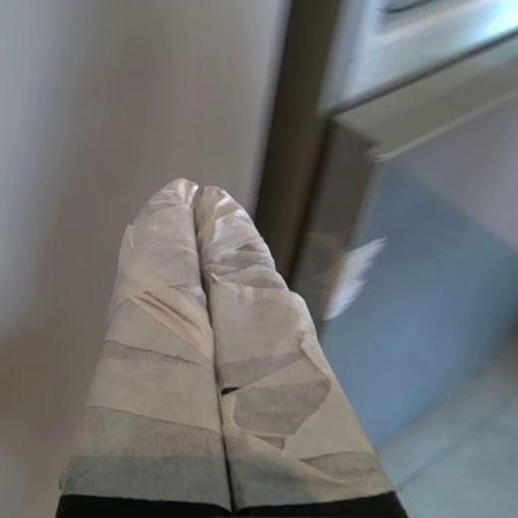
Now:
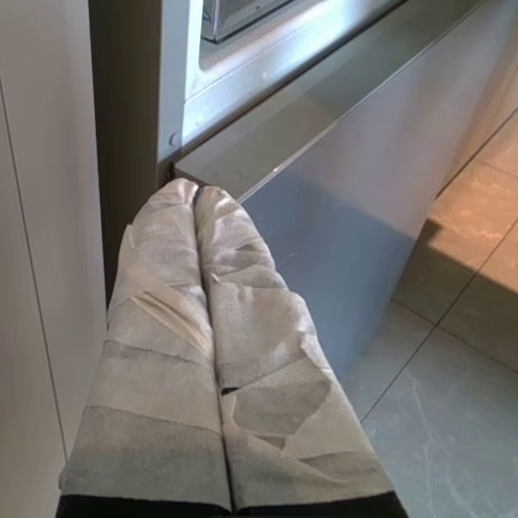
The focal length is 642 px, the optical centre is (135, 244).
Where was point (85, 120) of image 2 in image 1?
[266, 61]
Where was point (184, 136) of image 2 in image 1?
[344, 94]
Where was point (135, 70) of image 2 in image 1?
[317, 24]
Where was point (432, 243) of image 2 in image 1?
out of view
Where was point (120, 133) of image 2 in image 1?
[291, 82]
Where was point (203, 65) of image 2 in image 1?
[377, 30]
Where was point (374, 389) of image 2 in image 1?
[479, 412]
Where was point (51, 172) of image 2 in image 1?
[230, 101]
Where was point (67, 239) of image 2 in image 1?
[228, 168]
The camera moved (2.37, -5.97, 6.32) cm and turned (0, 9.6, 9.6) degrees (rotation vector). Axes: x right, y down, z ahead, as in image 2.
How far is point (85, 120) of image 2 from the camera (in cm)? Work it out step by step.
Same point in image 1: (266, 61)
Lens distortion: small
Without the rotation = (266, 61) rotated by (0, -9.6, -9.6) degrees = (126, 54)
Disparity in y = 54 − 120 = -66 px
Pixels from centre = 54 − 244 = -190 px
Depth = (focal length × move down − pixels from centre × move ahead) ÷ disparity = (642 × (-5.97) − (-190) × 6.32) ÷ (-66) = (-3832.74 − (-1200.8)) ÷ (-66) = -2631.94 ÷ (-66) = 39.9 cm
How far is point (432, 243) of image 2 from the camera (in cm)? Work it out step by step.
Same point in image 1: out of view, so can't triangulate
Estimated depth ≈ 147.0 cm
